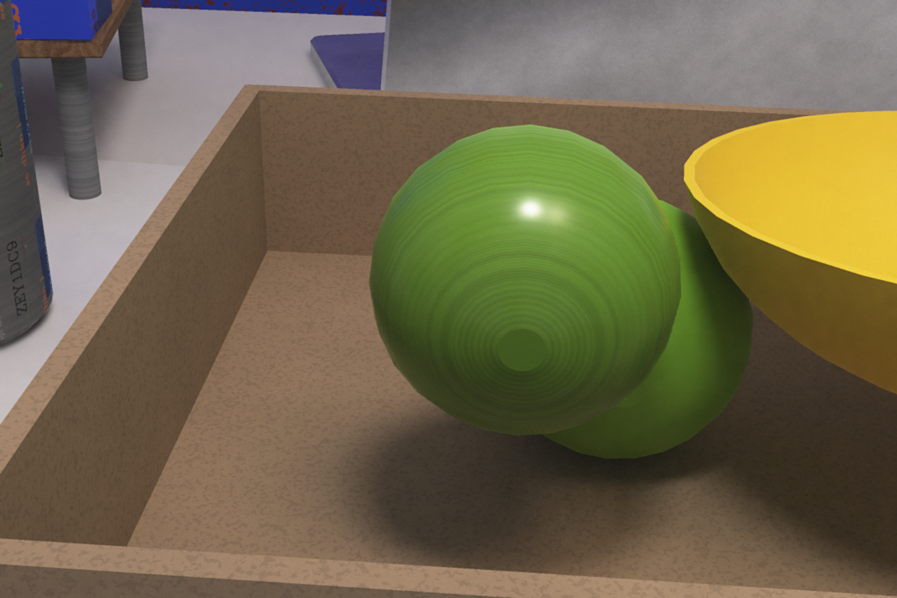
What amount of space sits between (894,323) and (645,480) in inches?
4.85

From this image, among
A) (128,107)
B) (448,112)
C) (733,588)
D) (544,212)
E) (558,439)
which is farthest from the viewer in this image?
(128,107)

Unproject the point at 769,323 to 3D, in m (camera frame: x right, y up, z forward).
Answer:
(0.126, -0.010, 0.477)

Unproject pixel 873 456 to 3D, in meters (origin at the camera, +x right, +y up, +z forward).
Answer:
(0.139, -0.052, 0.397)

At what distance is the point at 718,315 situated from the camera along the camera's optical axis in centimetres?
35.2

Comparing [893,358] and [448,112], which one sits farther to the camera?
[448,112]

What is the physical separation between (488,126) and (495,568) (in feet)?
0.685

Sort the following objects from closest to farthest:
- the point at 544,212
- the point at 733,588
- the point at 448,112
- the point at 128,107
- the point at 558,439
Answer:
the point at 733,588 < the point at 544,212 < the point at 558,439 < the point at 448,112 < the point at 128,107

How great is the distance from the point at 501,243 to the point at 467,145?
34mm

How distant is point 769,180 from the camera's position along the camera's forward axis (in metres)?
0.404

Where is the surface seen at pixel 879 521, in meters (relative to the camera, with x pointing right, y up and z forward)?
(0.130, -0.067, 0.367)

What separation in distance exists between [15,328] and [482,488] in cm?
19.2

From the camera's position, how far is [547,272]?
27.5 cm

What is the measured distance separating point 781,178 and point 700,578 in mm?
142

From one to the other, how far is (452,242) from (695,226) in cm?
11.4

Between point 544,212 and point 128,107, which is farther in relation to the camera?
point 128,107

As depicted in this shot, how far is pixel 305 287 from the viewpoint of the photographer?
0.495 meters

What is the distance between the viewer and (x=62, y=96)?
1.818 ft

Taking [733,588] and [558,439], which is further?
[558,439]

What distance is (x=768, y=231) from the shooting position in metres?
0.393

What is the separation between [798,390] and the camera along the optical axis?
43.3cm

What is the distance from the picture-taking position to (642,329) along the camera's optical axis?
0.287 m

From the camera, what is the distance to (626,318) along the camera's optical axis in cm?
28.2
